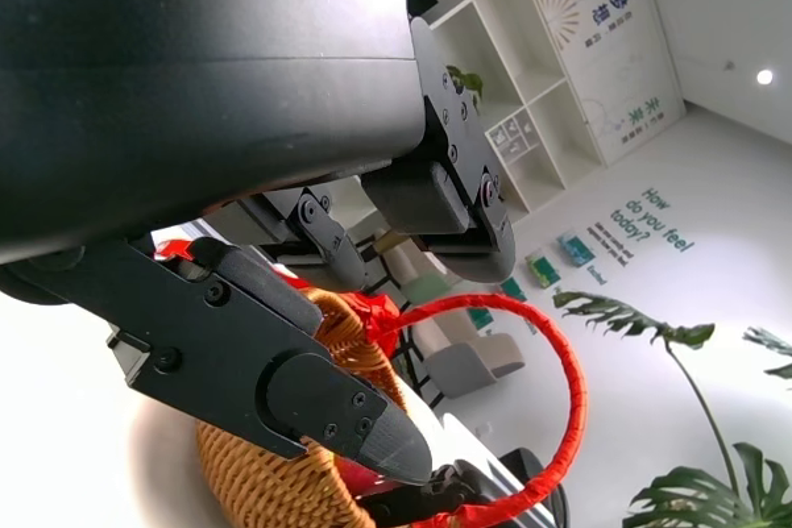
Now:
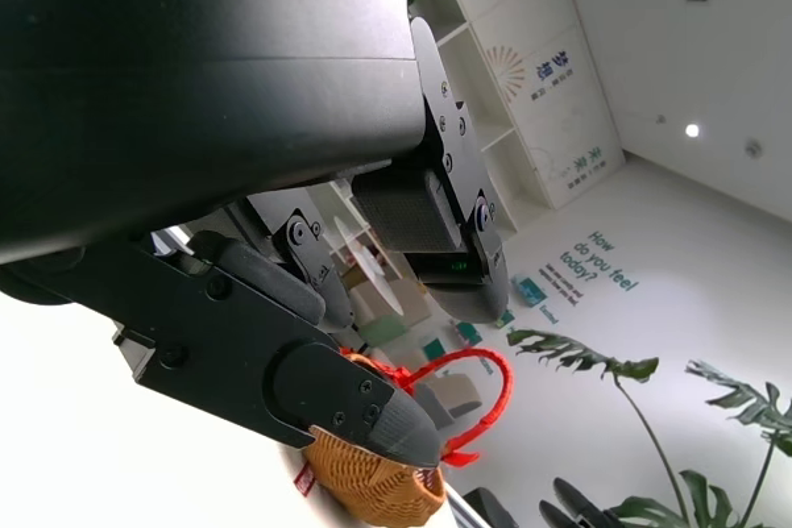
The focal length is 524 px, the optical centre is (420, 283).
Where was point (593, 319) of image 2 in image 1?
[644, 281]
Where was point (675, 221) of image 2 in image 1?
[738, 178]
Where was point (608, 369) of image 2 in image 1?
[658, 334]
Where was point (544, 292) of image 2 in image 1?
[593, 252]
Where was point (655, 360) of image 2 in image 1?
[711, 326]
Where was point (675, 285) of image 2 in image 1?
[735, 246]
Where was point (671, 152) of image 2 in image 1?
[738, 101]
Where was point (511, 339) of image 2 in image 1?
[558, 301]
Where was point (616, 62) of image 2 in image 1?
[681, 2]
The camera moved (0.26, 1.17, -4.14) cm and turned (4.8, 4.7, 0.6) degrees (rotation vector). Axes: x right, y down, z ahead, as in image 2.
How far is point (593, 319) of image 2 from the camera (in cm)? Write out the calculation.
In image 1: (644, 281)
Lens distortion: small
Corrected for the turn = (644, 281) rotated by (-4.8, -4.7, -0.6) degrees = (596, 322)
Parallax in x = 596 − 593 = 3 px, too small to triangulate
Depth ≈ 330.5 cm
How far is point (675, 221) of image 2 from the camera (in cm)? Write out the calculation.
In image 1: (738, 178)
Lens distortion: small
Corrected for the turn = (738, 178) rotated by (-4.8, -4.7, -0.6) degrees = (677, 224)
Parallax in y = 224 − 221 = 3 px, too small to triangulate
Depth ≈ 344.5 cm
